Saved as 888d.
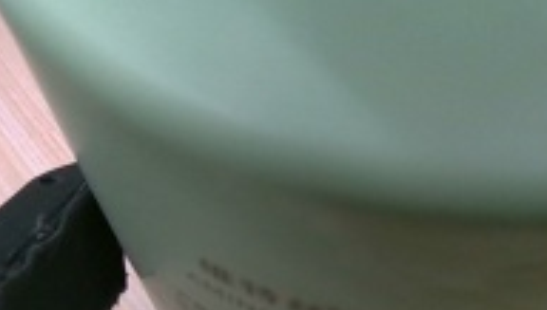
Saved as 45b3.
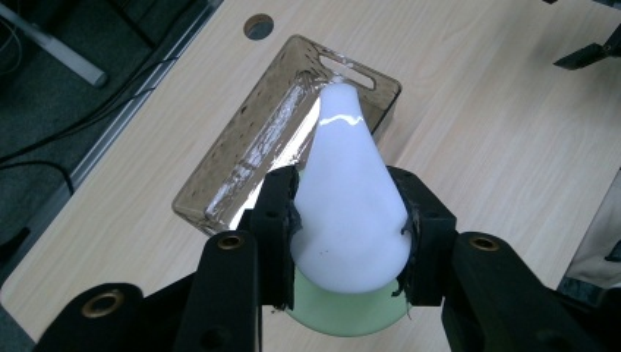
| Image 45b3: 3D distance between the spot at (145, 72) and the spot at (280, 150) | 1171 mm. |
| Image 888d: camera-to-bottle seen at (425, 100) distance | 36 mm. |
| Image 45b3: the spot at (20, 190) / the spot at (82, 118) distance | 369 mm. |
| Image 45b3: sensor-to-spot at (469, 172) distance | 399 mm. |
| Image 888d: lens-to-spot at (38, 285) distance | 72 mm. |
